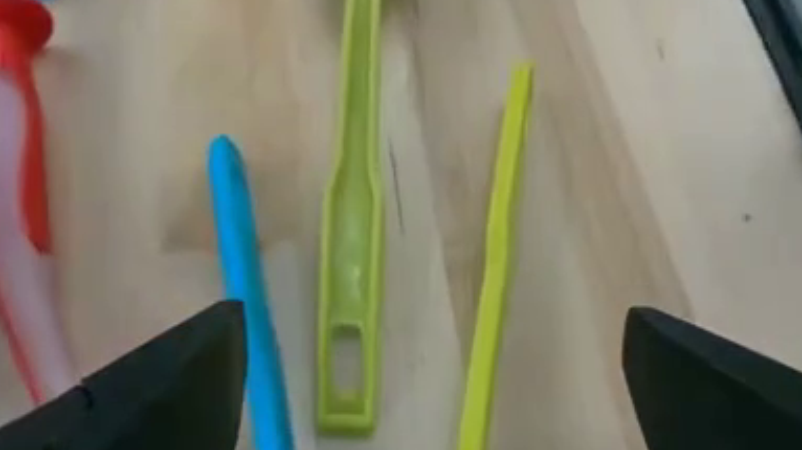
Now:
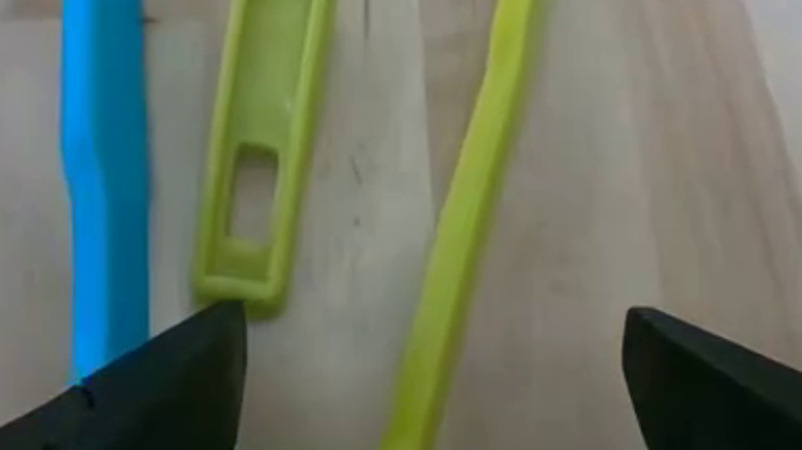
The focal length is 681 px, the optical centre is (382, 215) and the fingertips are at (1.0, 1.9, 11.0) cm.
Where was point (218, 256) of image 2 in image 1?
[331, 400]
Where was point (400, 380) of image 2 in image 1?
out of view
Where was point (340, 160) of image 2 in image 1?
[396, 326]
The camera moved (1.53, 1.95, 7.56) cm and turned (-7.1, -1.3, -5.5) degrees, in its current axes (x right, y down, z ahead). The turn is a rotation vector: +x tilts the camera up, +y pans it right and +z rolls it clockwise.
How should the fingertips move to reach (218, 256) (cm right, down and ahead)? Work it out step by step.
Same point in image 1: (331, 400)
Lens distortion: small
Without the rotation = (331, 400) rotated by (7.1, 1.3, 5.5) degrees = (335, 307)
Shift in x = 335 − 218 = 117 px
Pixels from centre = 335 − 382 = -47 px
Depth = (focal length × move right − pixels from centre × move ahead) / shift = (681 × 1.53 − (-47) × 7.56) / 117 = (1041.93 − (-355.32)) / 117 = 1397.25 / 117 = 11.9 cm
Right of the camera = (x − centre x) × depth / focal length = (218 − 382) × 11.9 / 681 = -2.9 cm
Down from the camera = (y − centre y) × depth / focal length = (256 − 215) × 11.9 / 681 = 0.7 cm
From the fingertips = (right, down, depth) − fingertips = (-2.9, 0.7, 11.9) − (1.0, 1.9, 11.0) = (-3.9, -1.2, 0.9) cm
Would closing now pinch that exact spot? maybe
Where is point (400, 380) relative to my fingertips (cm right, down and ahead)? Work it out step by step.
Same point in image 1: out of view, so can't triangulate
Depth by eye ≈ 12.0 cm
Right of the camera = (x − centre x) × depth / focal length = (400 − 382) × 12.0 / 681 = 0.3 cm
Down from the camera = (y − centre y) × depth / focal length = (380 − 215) × 12.0 / 681 = 2.9 cm
From the fingertips = (right, down, depth) − fingertips = (0.3, 2.9, 12.0) − (1.0, 1.9, 11.0) = (-0.7, 1.0, 1.0) cm
Would closing now pinch that exact spot? maybe
